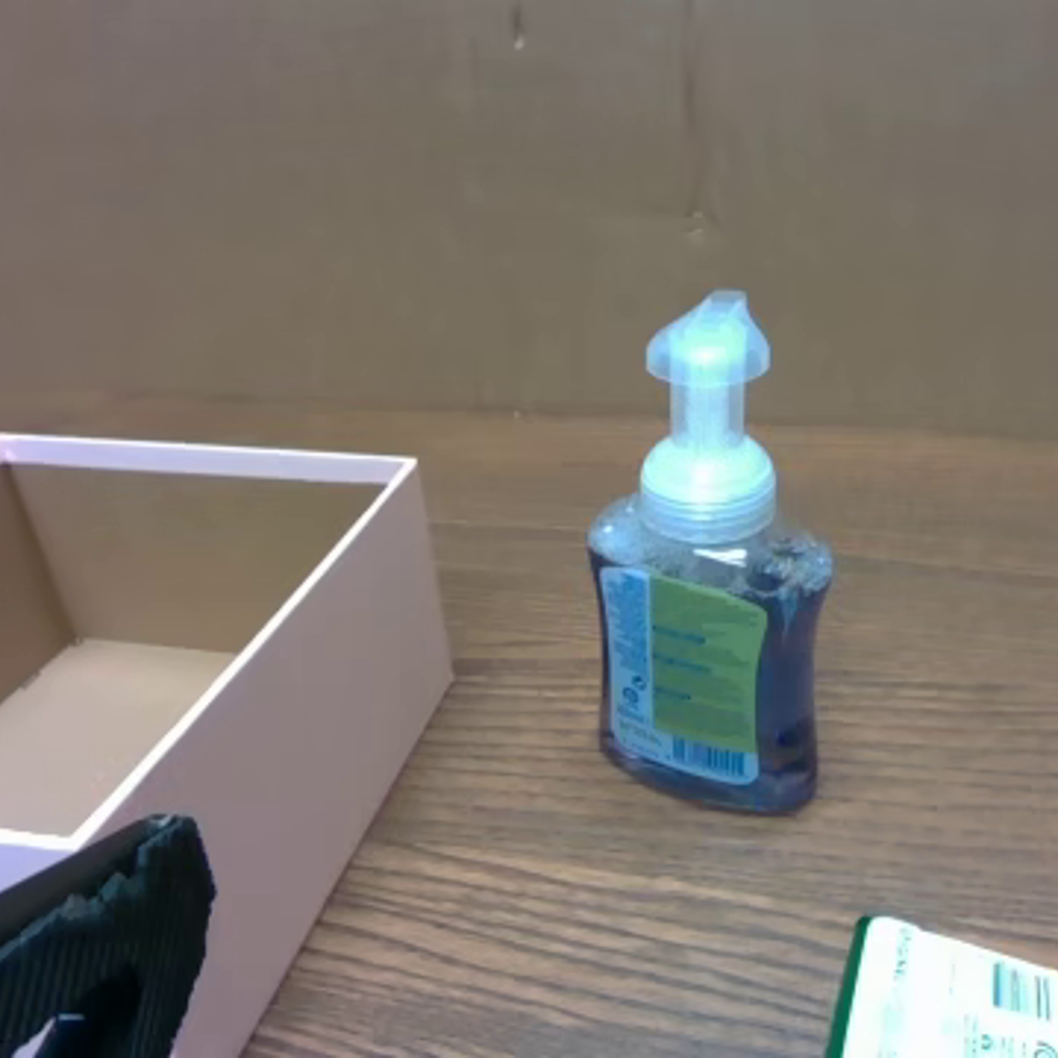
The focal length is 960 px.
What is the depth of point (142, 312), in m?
0.674
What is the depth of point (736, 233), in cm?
57.2
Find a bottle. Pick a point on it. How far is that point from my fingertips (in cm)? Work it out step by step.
Where the fingertips would meet: pixel (644, 874), depth ≈ 9.5 cm
Bottle: pixel (709, 574), depth ≈ 29.3 cm
Ahead = object depth - fingertip depth = 29.3 - 9.5 = 19.8 cm
Right of the fingertips ≈ 2.0 cm
Down from the fingertips ≈ -2.0 cm
Total distance = √(ahead² + right² + down²) = √(19.8² + 2.0² + (-2.0)²) = 20.0 cm
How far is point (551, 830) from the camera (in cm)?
33.2
